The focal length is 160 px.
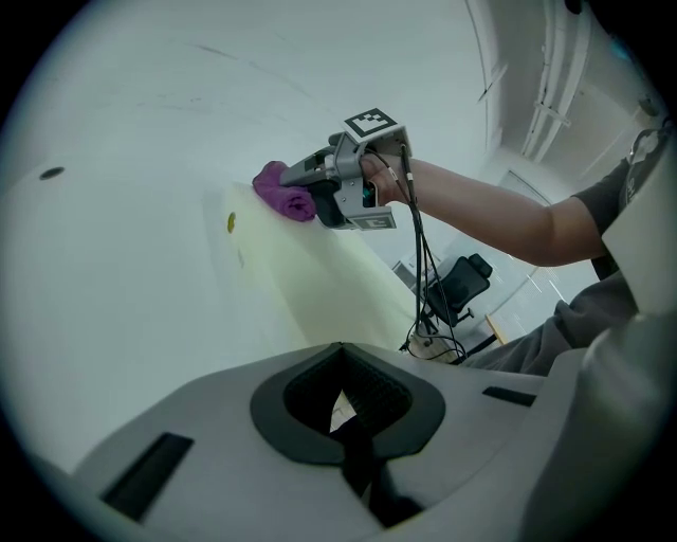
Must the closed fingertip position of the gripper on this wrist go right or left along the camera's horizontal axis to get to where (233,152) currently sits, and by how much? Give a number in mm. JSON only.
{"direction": "left", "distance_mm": 316}

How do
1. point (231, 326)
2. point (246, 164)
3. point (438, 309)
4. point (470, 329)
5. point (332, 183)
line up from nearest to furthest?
point (231, 326) → point (332, 183) → point (246, 164) → point (438, 309) → point (470, 329)

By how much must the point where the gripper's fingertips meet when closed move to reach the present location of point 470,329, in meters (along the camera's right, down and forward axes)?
(1.954, 0.858, 1.827)

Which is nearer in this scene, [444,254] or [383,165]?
[383,165]

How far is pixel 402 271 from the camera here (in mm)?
2170

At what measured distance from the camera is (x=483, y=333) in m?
1.821

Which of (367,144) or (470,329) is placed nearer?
(367,144)

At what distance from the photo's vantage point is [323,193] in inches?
8.96

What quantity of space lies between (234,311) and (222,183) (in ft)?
1.150

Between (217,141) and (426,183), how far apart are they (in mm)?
519

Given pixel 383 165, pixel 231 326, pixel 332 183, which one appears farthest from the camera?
pixel 332 183

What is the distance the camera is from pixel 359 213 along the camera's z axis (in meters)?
0.174

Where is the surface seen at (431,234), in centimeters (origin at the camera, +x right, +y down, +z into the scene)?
(110.6, -42.6, 176.9)

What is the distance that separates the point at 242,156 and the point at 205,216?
0.294m

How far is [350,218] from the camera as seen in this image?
18.1 centimetres

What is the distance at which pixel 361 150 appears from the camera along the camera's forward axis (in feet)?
0.505

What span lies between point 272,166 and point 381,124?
191mm

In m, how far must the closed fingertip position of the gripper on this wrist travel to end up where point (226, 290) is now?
0.156

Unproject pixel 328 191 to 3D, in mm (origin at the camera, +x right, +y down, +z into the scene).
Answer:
(-17, -117, 224)

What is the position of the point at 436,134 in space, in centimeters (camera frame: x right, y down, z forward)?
(59.1, -82.8, 71.9)

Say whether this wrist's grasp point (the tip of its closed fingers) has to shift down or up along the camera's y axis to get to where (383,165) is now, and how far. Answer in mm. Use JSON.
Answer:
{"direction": "up", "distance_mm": 180}

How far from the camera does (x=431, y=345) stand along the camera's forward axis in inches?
71.91

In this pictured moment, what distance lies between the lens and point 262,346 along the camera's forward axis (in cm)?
14.6

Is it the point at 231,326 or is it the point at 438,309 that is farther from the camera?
the point at 438,309

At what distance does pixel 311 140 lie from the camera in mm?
453

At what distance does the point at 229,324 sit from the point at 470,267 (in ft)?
7.440

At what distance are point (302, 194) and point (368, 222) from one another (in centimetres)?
10.5
